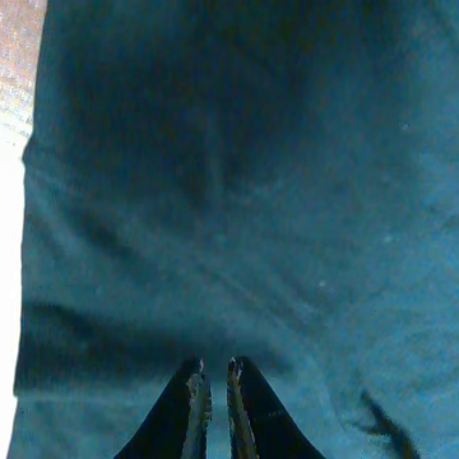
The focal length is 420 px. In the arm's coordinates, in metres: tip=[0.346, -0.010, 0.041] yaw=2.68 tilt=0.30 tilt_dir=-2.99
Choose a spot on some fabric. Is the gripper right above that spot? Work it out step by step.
Fabric: at (324, 202)
Where the gripper would land: (180, 287)
Error right in the image ~ 0.051 m
Error up in the image ~ 0.029 m
Image right, in the arm's axes = (cos(yaw), sin(yaw)) = (cos(2.68), sin(2.68)) = (-0.895, 0.445)
Image up, in the arm's axes = (-sin(yaw), cos(yaw)) = (-0.445, -0.895)
Move = error right * image right + error up * image up = 0.051 * (-0.895, 0.445) + 0.029 * (-0.445, -0.895) = (-0.059, -0.003) m
Target = tip + move = (0.346, -0.010) + (-0.059, -0.003) = (0.287, -0.013) m
Distance to move = sqrt((-0.059)**2 + (-0.003)**2) = 0.059 m
Lined up (within 0.02 m)? 0.059 >= 0.02, so no
